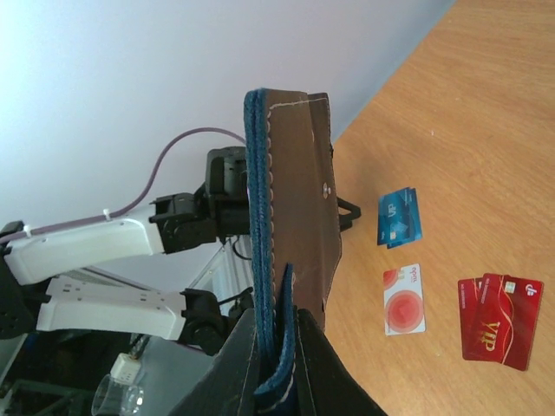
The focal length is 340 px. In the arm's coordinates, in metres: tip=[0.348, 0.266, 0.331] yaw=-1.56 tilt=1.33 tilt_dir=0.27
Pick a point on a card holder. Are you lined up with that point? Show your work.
Card holder: pixel (290, 199)
Spot straight below the gripper: below the picture
Offset right in the picture: about 0.017 m
Offset up in the picture: about 0.031 m
Picture right, in the arm's axes = (cos(yaw), sin(yaw)) = (cos(-1.56), sin(-1.56)) = (0.011, -1.000)
Picture up, in the arm's axes = (-sin(yaw), cos(yaw)) = (1.000, 0.011)
Move = offset right * picture right + offset up * picture up = 0.017 * (0.011, -1.000) + 0.031 * (1.000, 0.011) = (0.031, -0.017) m
Target = tip + move = (0.348, 0.266) + (0.031, -0.017) = (0.379, 0.249) m
Distance to move = sqrt(0.031^2 + (-0.017)^2) = 0.035 m
Lined up (within 0.02 m)? 0.035 >= 0.02, so no
